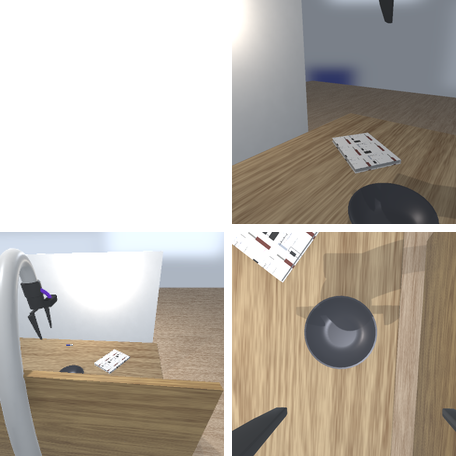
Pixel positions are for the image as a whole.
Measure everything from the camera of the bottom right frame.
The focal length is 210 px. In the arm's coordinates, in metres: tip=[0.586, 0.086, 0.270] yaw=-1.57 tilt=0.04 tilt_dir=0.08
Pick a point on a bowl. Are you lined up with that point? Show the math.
Bowl: at (340, 332)
Going straight down, the gripper lands at: (363, 356)
Offset right in the picture ≈ -0.046 m
Offset up in the picture ≈ 0.046 m
Picture right, in the arm's axes = (cos(yaw), sin(yaw)) = (cos(-1.57), sin(-1.57)) = (0.001, -1.000)
Picture up, in the arm's axes = (-sin(yaw), cos(yaw)) = (1.000, 0.001)
Move = offset right * picture right + offset up * picture up = -0.046 * (0.001, -1.000) + 0.046 * (1.000, 0.001) = (0.046, 0.046) m
Goal = tip + move = (0.586, 0.086) + (0.046, 0.046) = (0.632, 0.132) m
Length of the move = sqrt(0.046^2 + 0.046^2) = 0.065 m
Lined up (within 0.02 m)? 0.065 >= 0.02, so no
